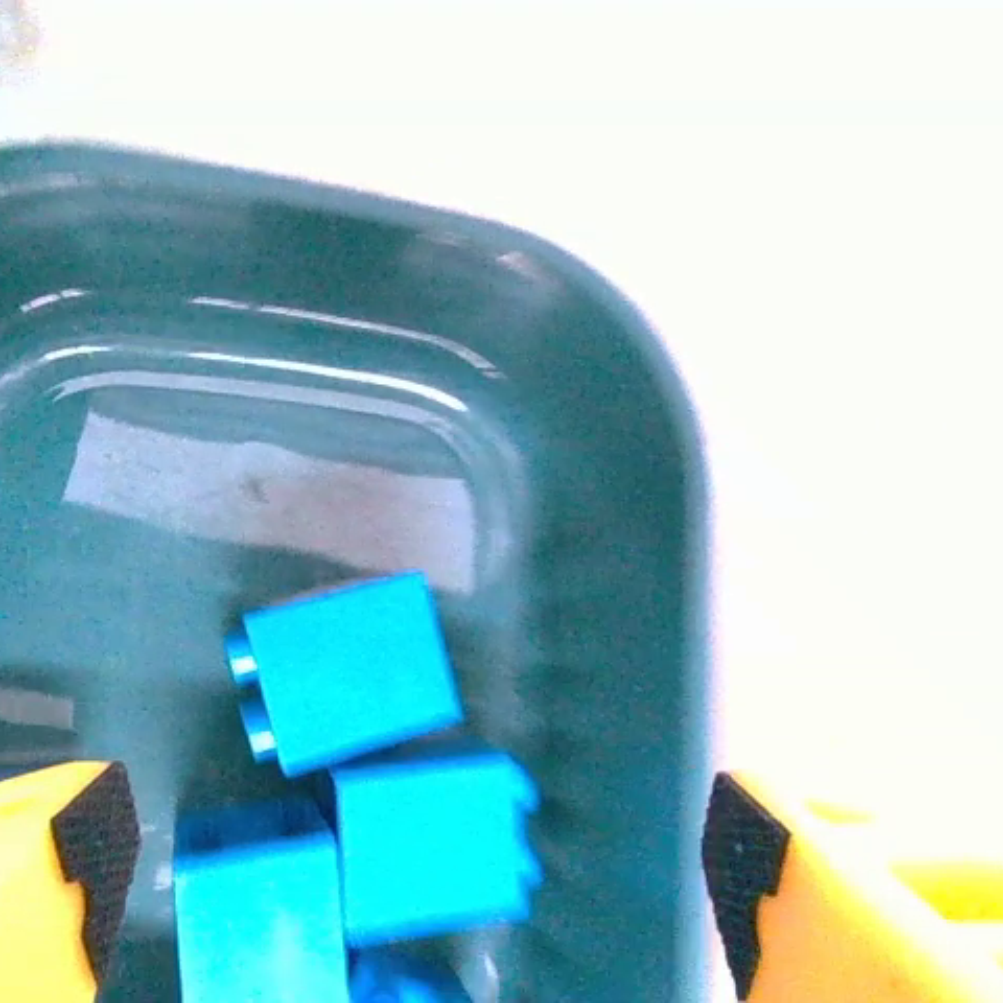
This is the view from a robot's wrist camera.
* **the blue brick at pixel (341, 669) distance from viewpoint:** 17 cm
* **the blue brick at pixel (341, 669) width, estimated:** 4 cm
